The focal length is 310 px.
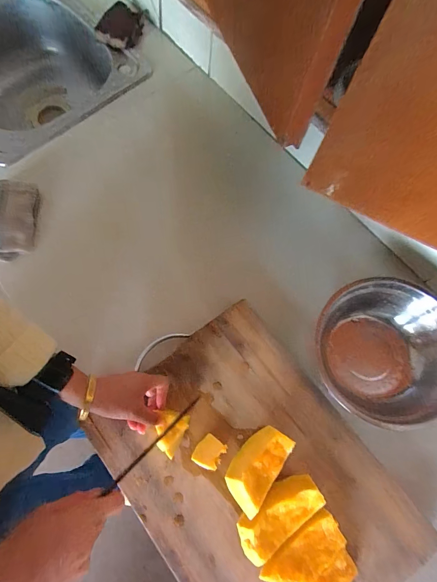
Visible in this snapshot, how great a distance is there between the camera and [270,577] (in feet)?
1.177

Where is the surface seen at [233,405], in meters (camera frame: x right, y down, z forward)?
(0.019, 0.182, 0.455)

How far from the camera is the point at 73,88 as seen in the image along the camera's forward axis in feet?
3.095

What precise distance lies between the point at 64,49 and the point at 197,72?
0.448 m

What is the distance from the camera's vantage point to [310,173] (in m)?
0.448

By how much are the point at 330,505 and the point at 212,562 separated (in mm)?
182

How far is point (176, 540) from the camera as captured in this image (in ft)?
1.244

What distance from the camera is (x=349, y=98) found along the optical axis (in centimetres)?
34.1

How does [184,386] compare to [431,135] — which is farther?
[184,386]

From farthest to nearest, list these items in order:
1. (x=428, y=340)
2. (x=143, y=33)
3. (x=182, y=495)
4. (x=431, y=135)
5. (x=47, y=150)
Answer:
(x=143, y=33) > (x=47, y=150) > (x=428, y=340) > (x=182, y=495) > (x=431, y=135)

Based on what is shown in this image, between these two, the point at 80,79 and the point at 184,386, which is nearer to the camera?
the point at 184,386

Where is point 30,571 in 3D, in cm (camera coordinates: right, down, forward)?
(-15.8, 23.6, 21.1)

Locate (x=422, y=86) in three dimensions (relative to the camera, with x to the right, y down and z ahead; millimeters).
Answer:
(175, -175, 316)

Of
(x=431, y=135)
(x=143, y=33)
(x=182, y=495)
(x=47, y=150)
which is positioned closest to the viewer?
(x=431, y=135)

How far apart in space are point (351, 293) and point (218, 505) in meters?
0.380

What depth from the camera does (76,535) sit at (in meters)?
0.238

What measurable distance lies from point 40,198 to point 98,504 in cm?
54.4

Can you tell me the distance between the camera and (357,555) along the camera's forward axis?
389 mm

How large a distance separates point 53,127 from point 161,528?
77.7 cm

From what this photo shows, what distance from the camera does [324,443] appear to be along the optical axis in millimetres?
449

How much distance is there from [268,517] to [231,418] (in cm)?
13.5

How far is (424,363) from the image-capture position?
481mm

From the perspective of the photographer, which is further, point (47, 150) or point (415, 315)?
point (47, 150)
